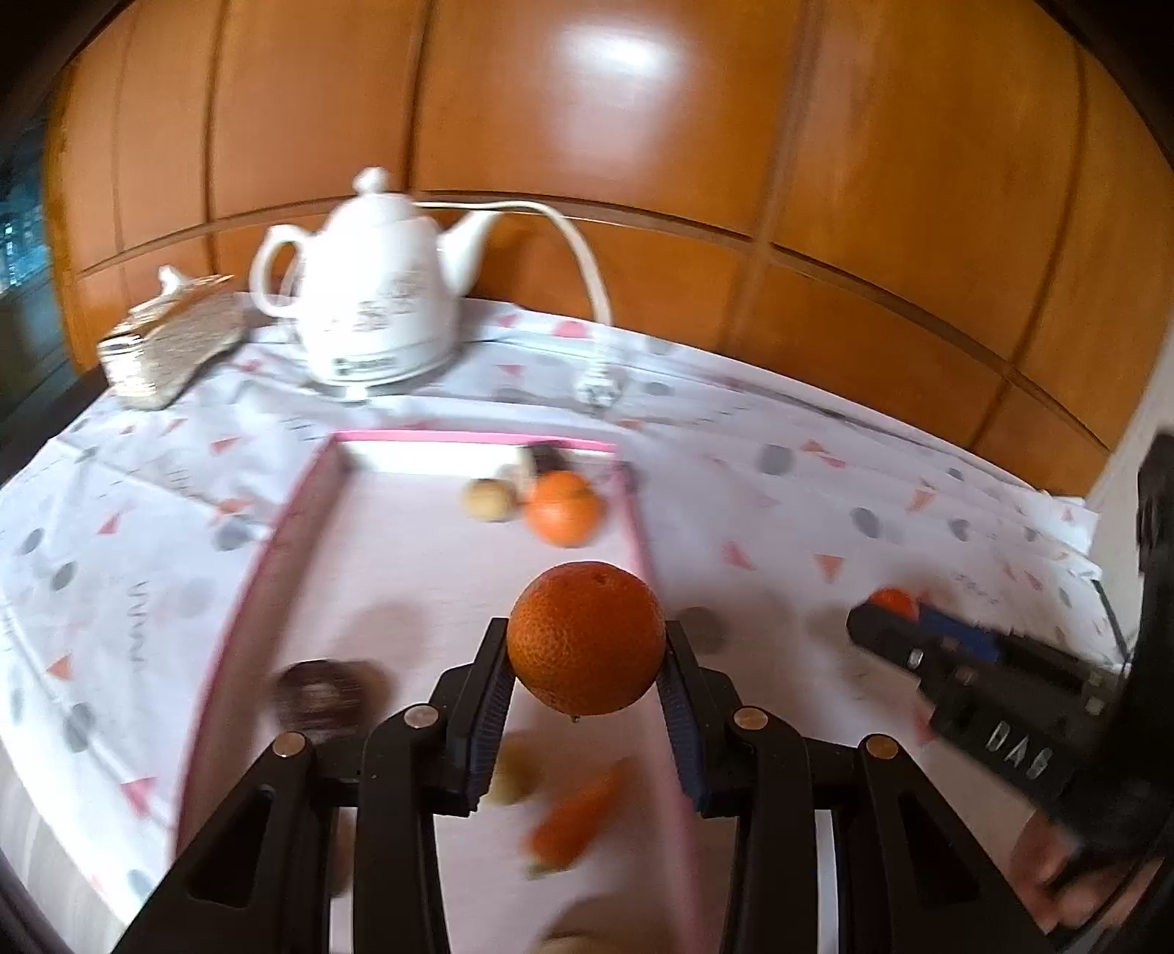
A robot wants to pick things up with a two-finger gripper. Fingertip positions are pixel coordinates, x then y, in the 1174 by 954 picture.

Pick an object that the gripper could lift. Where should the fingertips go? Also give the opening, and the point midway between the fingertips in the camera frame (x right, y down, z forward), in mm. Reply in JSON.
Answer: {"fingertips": [[501, 472], [598, 550]], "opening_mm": 80, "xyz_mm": [-21, -1, 256]}

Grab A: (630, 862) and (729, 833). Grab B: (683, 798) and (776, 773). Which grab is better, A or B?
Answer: A

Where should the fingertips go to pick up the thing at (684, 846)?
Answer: [[643, 850], [714, 831]]

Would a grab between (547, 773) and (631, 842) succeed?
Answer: Yes

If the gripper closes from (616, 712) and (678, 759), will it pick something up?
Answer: No

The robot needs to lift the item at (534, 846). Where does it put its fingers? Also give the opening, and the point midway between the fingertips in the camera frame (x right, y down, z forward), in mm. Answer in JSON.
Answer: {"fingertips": [[539, 797], [609, 849]], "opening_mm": 34, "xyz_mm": [-3, 117, 139]}

